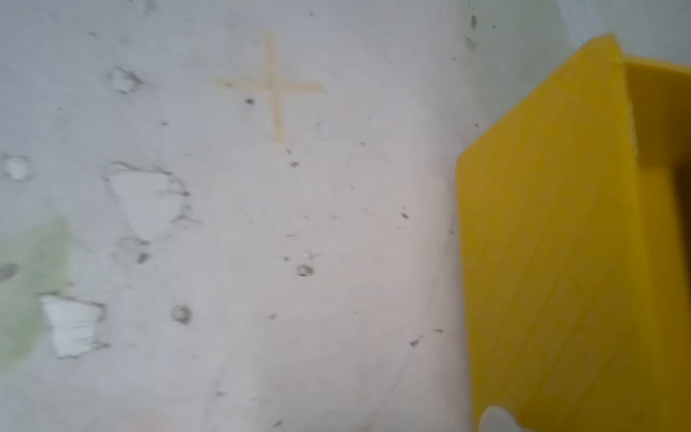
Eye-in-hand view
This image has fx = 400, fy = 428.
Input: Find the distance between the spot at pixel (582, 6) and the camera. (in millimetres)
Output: I'd say 181 millimetres.
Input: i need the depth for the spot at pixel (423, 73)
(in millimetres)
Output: Estimated at 153 millimetres.
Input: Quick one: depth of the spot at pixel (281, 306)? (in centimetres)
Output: Around 12.4 centimetres.
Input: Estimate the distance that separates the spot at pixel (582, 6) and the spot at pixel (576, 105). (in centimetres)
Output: It's about 12.7 centimetres.
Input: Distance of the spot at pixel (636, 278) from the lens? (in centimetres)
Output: Around 6.7 centimetres.
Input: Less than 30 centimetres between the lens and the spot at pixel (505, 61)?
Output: Yes
